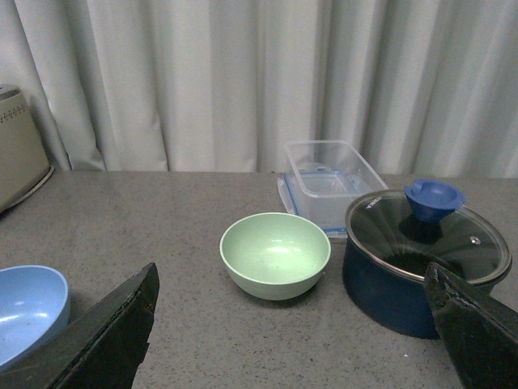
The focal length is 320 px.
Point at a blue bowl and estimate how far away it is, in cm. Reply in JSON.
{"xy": [35, 300], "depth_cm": 37.9}
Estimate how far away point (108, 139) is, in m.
0.68
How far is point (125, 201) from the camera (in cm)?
60.4
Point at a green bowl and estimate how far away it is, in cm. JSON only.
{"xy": [276, 254], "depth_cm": 45.5}
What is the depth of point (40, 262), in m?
0.46
